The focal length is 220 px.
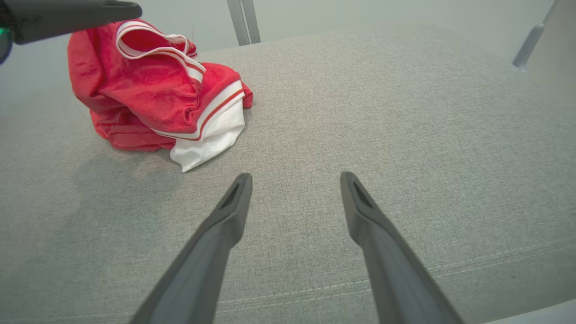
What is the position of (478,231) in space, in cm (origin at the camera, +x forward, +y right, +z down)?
(18.6, 16.5, 6.1)

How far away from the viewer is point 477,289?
0.573 feet

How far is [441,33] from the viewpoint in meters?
0.409

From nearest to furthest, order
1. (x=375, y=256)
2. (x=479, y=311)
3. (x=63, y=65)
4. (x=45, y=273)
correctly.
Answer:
(x=375, y=256), (x=479, y=311), (x=45, y=273), (x=63, y=65)

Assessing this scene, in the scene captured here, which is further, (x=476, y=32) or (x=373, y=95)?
(x=476, y=32)

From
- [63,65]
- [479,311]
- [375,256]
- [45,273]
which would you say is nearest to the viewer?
[375,256]

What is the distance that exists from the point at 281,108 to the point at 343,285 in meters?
0.207

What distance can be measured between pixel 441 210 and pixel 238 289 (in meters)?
0.189

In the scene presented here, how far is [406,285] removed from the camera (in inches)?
2.33

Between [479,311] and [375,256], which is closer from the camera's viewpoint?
[375,256]

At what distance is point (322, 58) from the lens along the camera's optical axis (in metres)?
0.362

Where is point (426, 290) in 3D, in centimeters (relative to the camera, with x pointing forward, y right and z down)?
(5.7, 3.6, 3.4)

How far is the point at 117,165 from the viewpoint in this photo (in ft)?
0.833

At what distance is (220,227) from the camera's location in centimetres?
7.6

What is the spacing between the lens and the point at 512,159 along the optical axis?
0.703 feet

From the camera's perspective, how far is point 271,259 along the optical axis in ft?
0.619

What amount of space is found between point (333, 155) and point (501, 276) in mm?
178

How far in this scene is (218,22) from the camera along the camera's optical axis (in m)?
0.686

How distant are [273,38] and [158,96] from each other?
0.644 meters

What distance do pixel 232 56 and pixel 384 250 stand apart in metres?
0.431

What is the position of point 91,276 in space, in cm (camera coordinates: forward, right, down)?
(19.4, -17.8, 10.5)

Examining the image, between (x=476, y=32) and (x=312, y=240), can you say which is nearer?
(x=312, y=240)

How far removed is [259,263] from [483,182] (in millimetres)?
220
